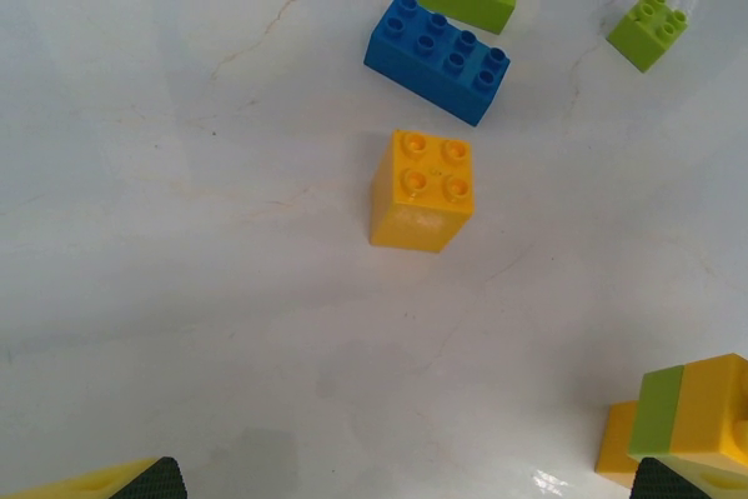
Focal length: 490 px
Considering only the image's vertical axis, to reach the blue brick at <440, 61>, which way does the lime green lego brick at <651, 440> need to move? Up.
In image coordinates, is the end effector's position left of the blue brick at <440, 61>? (yes/no) Yes.
In relation to the lime green lego brick at <651, 440>, is the blue brick at <440, 61> right or left in the image? Left.
would the gripper's fingertips end up beyond the lime green lego brick at <651, 440> after going 40mm forward? (yes/no) No.
